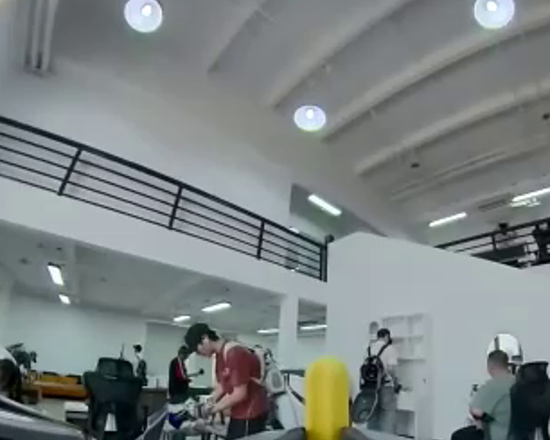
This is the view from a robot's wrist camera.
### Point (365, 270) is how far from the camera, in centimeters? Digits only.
412.3

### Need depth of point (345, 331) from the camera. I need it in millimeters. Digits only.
3888

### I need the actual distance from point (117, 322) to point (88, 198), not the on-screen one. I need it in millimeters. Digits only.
4540

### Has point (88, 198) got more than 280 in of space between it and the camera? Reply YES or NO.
NO

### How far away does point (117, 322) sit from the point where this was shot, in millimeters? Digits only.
6432

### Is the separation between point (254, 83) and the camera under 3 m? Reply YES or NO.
NO

